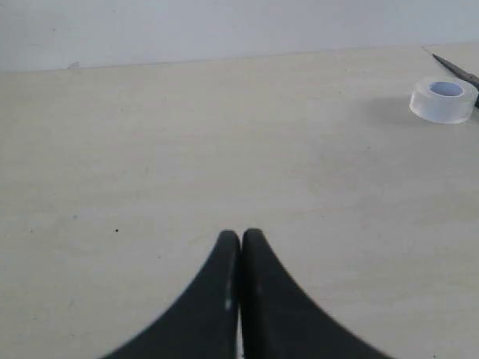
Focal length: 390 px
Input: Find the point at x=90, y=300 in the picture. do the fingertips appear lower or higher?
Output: higher
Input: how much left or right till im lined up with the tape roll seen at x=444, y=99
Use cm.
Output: 24.7 cm right
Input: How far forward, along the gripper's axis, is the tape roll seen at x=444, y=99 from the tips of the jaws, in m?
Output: 0.360 m
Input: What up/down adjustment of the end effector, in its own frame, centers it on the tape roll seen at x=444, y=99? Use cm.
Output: 3.2 cm down
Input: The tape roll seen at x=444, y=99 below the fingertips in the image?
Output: no
